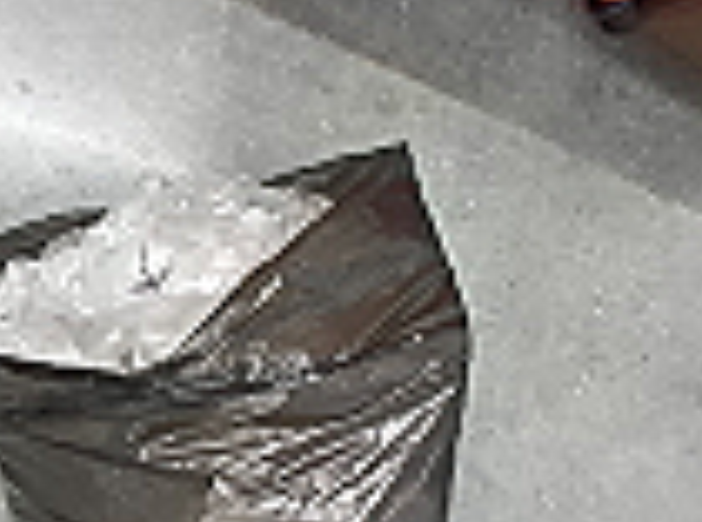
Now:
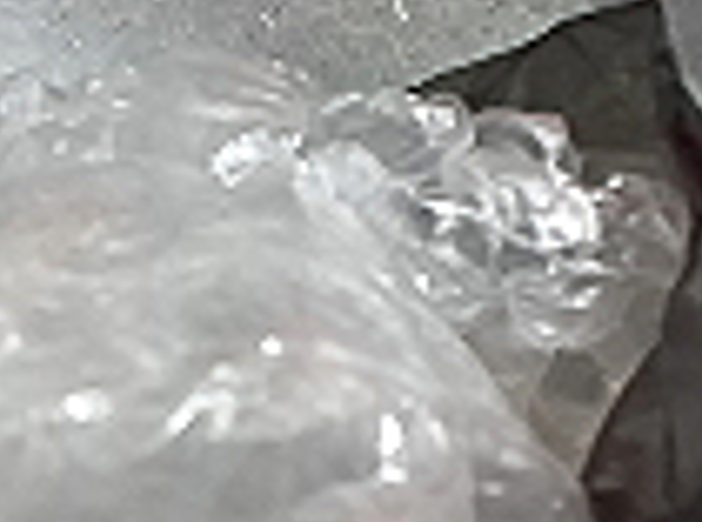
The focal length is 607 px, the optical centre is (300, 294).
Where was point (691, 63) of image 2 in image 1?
[559, 128]
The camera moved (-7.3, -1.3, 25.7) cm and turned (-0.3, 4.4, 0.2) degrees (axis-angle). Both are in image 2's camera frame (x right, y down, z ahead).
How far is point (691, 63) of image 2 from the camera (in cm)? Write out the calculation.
Same point in image 1: (559, 128)
Lens distortion: small
With the camera's turn undone = (559, 128) rotated by (0.3, -4.4, -0.2) degrees = (505, 129)
Parallax in x = 505 - 691 = -186 px
Pixels from centre = 505 - 300 = 205 px
Depth = (focal length * move right - pixels from centre * move ahead) / parallax = (607 * (-7.3) - 205 * 25.7) / (-186) = (-4431.1 - 5268.5) / (-186) = -9699.6 / (-186) = 52.1 cm
